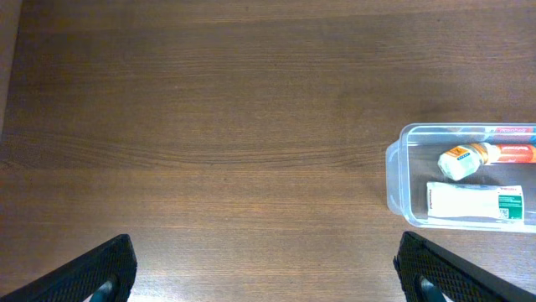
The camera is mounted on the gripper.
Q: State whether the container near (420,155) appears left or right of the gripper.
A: right
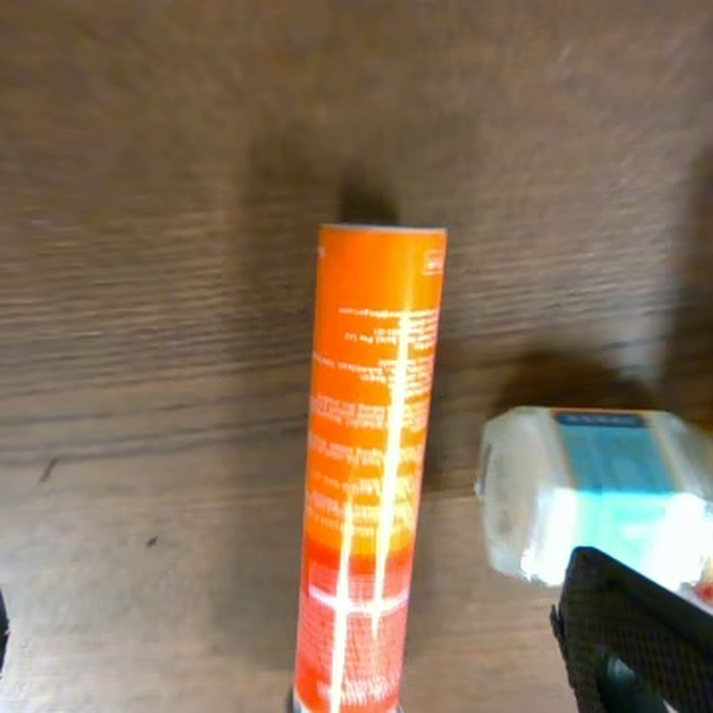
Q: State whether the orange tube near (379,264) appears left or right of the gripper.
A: right
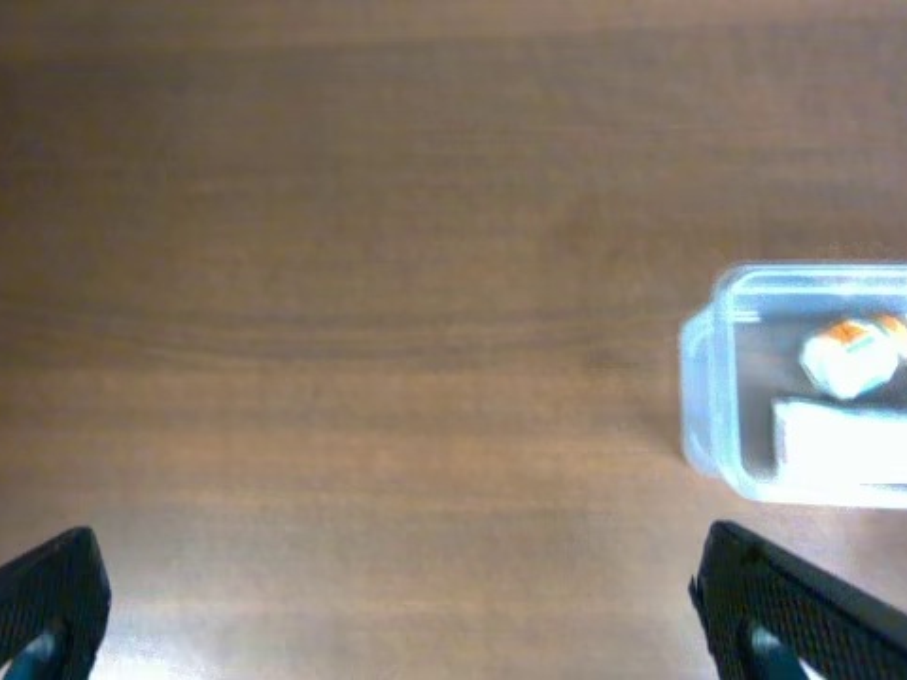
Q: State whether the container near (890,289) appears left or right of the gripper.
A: right
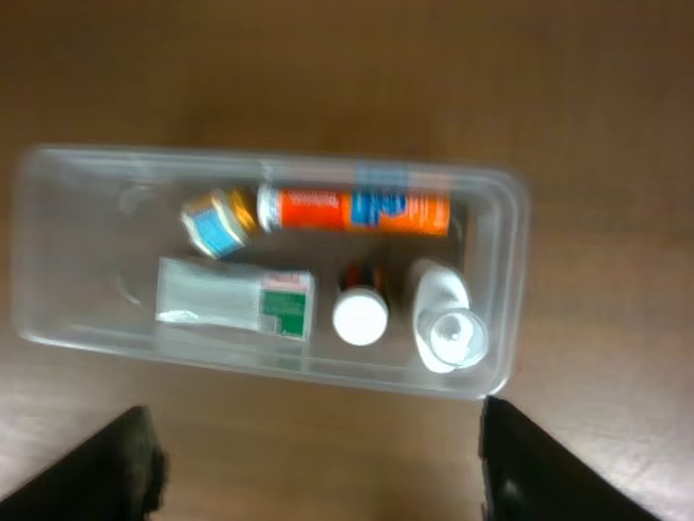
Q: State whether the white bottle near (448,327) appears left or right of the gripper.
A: right
